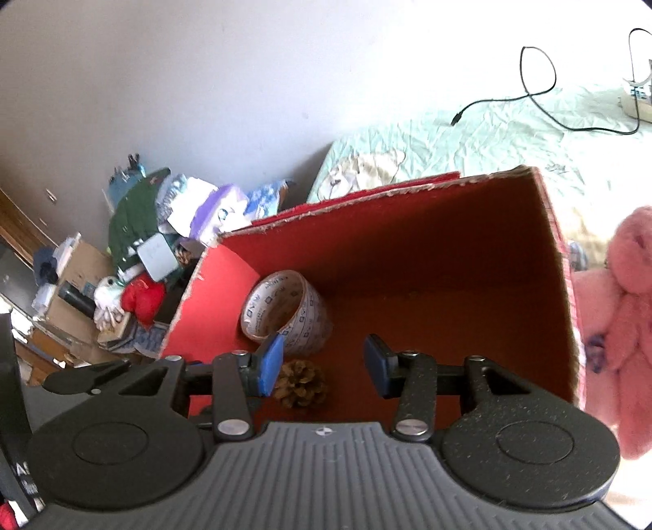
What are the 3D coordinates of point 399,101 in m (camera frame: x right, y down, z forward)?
(0.141, -0.311, 0.510)

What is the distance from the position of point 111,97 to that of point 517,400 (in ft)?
3.238

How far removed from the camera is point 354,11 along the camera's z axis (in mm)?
382

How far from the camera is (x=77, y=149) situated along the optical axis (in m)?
0.791

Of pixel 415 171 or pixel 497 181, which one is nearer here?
pixel 497 181

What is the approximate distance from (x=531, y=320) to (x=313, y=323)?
8.04 inches

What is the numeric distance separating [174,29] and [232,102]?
0.231 meters

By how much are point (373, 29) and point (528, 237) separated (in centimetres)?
44.5

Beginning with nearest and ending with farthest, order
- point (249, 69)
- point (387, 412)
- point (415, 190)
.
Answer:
point (415, 190), point (387, 412), point (249, 69)

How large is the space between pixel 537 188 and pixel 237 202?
0.586 meters

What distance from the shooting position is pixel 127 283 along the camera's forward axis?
2.185 feet

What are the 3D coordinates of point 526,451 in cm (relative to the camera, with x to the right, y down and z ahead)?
(4.0, 3.7, 4.2)

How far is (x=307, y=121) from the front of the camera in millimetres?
596

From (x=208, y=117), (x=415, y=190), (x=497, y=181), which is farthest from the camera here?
(x=208, y=117)

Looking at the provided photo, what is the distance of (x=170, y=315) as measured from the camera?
1.738 ft

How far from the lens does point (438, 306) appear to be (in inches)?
10.75

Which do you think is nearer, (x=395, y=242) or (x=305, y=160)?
(x=395, y=242)

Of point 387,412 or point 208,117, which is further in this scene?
point 208,117

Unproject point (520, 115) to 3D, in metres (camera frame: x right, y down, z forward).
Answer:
(0.314, -0.240, 0.371)

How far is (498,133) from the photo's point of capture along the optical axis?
1.224 feet

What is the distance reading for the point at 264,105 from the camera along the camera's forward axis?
585 millimetres

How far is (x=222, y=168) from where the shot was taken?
760mm

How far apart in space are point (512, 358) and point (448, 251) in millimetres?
105
